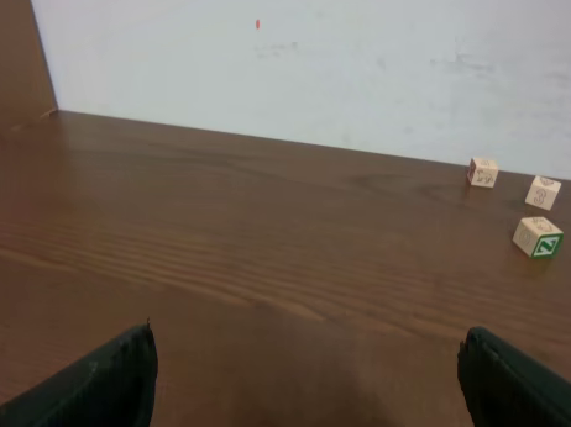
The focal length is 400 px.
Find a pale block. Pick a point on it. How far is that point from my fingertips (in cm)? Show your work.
Where the fingertips would meet: pixel (306, 347), depth ≈ 9.5 cm
Pale block: pixel (544, 190), depth ≈ 48.5 cm
Forward = object depth - fingertip depth = 48.5 - 9.5 = 39.0 cm
Right of the fingertips ≈ 28.5 cm
Down from the fingertips ≈ -5.2 cm
Straight-line distance = sqrt(forward^2 + right^2 + down^2) = sqrt(39.0^2 + 28.5^2 + (-5.2)^2) = 48.6 cm
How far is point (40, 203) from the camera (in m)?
0.440
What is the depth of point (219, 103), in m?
0.626
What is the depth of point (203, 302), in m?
0.328
